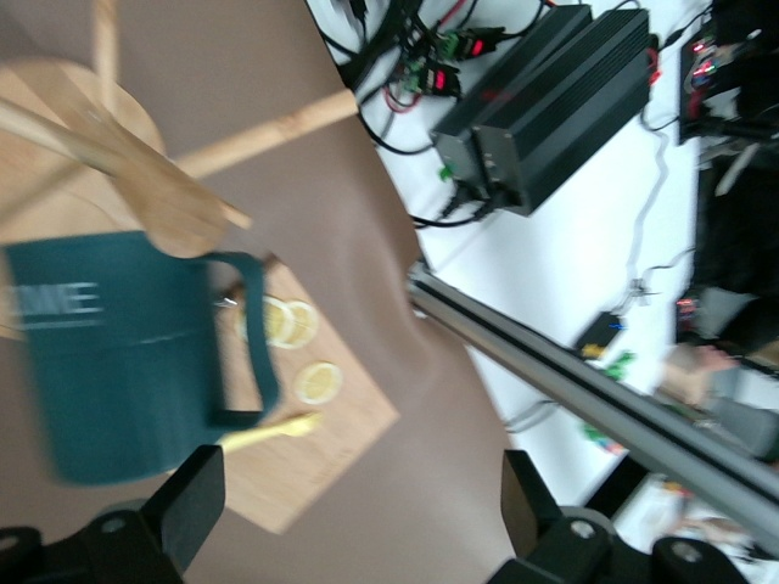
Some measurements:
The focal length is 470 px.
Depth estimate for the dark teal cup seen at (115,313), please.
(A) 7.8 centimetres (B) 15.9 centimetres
(B) 15.9 centimetres
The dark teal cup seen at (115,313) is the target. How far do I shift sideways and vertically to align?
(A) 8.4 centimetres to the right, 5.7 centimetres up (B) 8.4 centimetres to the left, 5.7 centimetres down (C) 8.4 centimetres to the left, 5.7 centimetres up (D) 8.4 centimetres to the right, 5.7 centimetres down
(C) 8.4 centimetres to the left, 5.7 centimetres up
